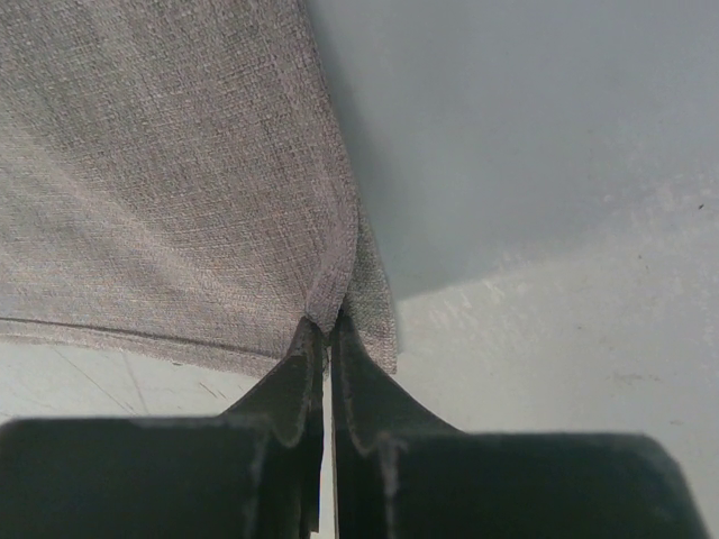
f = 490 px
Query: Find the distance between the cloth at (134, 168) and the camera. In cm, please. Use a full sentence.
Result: The cloth at (134, 168) has a depth from the camera of 13.6 cm.
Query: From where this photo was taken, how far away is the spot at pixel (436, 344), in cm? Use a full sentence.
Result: Along the camera's viewing axis, the spot at pixel (436, 344) is 14.8 cm out.
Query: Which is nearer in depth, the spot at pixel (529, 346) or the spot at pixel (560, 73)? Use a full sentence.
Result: Between the spot at pixel (529, 346) and the spot at pixel (560, 73), the one closer to the camera is the spot at pixel (560, 73).
